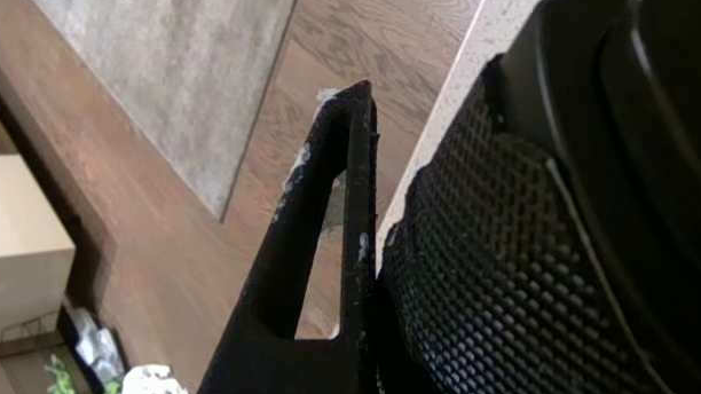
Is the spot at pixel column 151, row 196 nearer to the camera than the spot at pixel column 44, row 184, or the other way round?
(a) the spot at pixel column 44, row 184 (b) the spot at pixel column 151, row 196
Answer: b
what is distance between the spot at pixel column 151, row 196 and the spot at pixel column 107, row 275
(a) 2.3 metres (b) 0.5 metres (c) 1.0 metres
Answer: b
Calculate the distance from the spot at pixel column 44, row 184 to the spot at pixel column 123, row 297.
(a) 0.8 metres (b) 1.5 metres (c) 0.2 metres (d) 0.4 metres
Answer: a
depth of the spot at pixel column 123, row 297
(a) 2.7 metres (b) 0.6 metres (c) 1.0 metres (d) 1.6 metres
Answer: a
